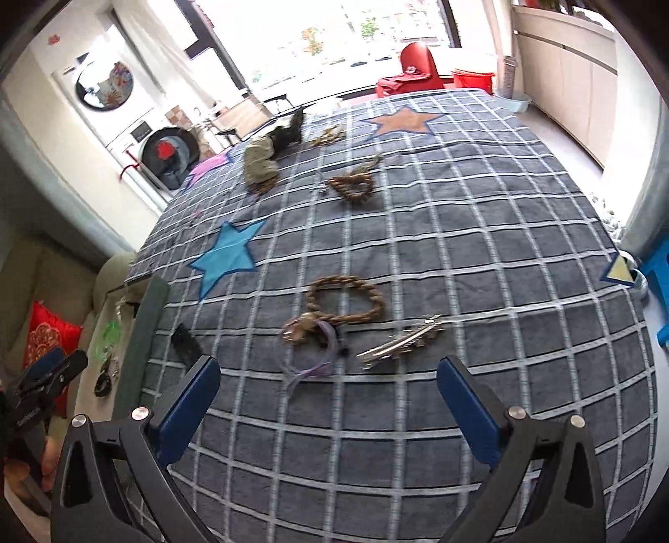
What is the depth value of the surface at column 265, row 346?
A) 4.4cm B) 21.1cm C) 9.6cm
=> B) 21.1cm
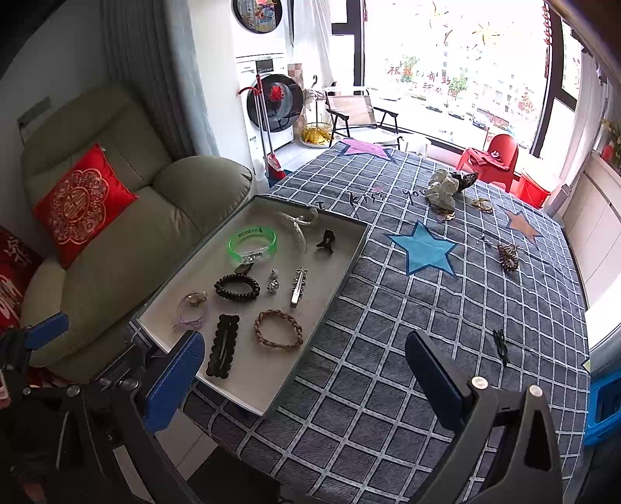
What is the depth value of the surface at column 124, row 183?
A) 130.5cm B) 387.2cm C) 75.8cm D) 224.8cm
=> C) 75.8cm
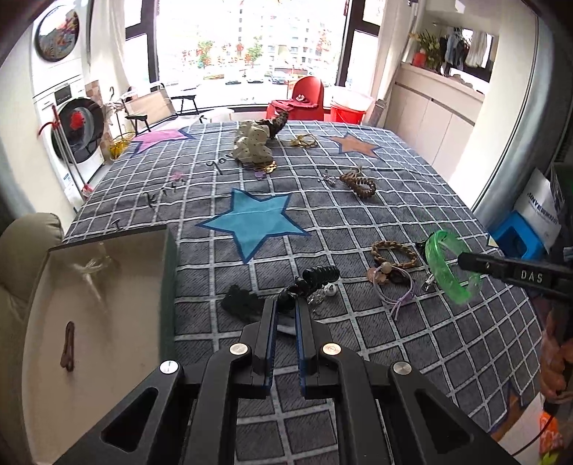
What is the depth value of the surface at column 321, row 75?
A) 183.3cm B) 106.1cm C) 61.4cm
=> A) 183.3cm
